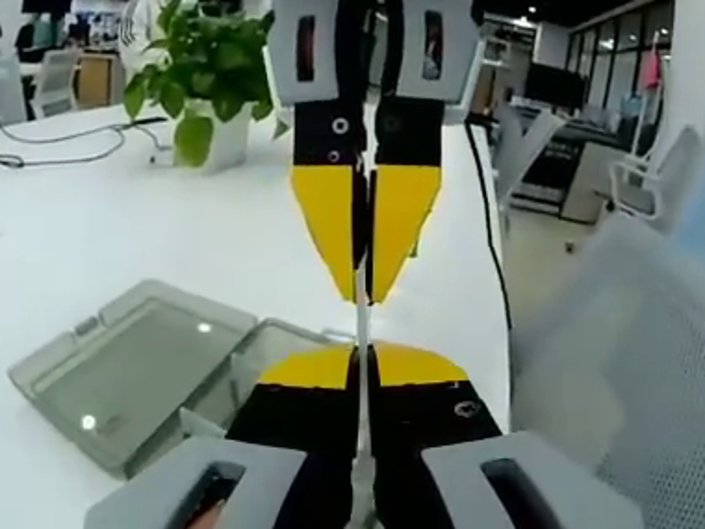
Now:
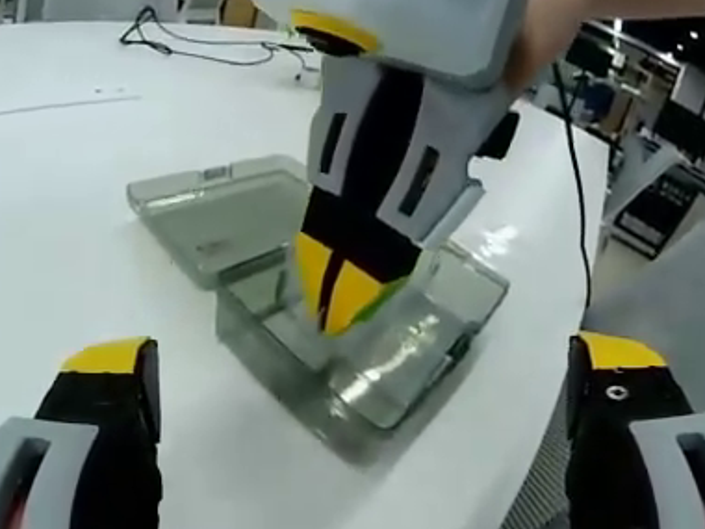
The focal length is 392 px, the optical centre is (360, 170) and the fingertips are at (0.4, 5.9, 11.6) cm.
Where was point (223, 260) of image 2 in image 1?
[126, 441]
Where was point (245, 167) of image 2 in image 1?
[115, 309]
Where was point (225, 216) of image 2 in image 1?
[111, 379]
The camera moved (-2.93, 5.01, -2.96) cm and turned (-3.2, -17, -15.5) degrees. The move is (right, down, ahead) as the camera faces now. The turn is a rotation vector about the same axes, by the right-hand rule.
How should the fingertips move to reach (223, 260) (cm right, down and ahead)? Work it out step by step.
Same point in image 1: (126, 441)
Lens distortion: too large to triangulate
Estimated depth ≈ 21.9 cm
Right of the camera ≈ -8.1 cm
Down from the camera ≈ 5.4 cm
From the fingertips = (right, down, depth) - fingertips = (-8.1, 5.4, 21.9) - (0.4, 5.9, 11.6) = (-8.5, -0.5, 10.3) cm
Between the fingers? no
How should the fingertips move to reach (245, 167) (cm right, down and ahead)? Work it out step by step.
Same point in image 1: (115, 309)
Lens distortion: too large to triangulate
Estimated depth ≈ 32.8 cm
Right of the camera ≈ -9.9 cm
Down from the camera ≈ -0.2 cm
From the fingertips = (right, down, depth) - fingertips = (-9.9, -0.2, 32.8) - (0.4, 5.9, 11.6) = (-10.3, -6.1, 21.2) cm
Between the fingers? no
